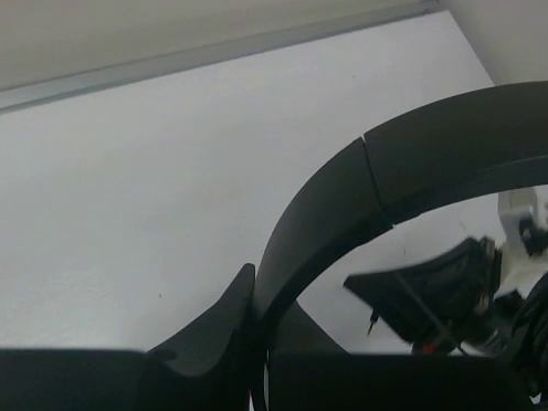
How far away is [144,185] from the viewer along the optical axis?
535mm

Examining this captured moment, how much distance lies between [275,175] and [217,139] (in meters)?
0.091

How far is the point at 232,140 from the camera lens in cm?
59.2

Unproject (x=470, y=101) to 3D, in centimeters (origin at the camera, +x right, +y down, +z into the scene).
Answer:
(3.3, -1.8, 7.3)

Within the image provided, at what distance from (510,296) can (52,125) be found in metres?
0.520

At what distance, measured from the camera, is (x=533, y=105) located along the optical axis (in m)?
0.067

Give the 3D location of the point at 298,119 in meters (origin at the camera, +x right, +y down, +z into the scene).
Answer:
(0.036, -0.123, 0.634)

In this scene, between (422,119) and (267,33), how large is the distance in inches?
25.41

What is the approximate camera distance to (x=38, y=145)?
20.24 inches

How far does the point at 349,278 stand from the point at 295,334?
32.3cm

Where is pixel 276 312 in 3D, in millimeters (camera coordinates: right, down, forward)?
(1, 22, 90)

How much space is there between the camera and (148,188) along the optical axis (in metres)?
0.535

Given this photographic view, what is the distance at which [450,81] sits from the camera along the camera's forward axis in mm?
754

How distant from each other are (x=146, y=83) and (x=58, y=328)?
1.063ft

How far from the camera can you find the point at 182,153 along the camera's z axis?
564 mm

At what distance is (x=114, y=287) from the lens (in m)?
0.485

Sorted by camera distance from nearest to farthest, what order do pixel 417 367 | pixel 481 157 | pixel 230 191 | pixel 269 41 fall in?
pixel 417 367 < pixel 481 157 < pixel 230 191 < pixel 269 41

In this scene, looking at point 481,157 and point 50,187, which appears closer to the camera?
point 481,157

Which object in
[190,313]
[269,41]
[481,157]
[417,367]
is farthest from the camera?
[269,41]

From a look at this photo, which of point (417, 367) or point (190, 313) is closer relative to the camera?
point (417, 367)

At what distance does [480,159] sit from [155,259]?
0.481 meters

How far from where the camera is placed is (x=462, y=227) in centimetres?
65.7
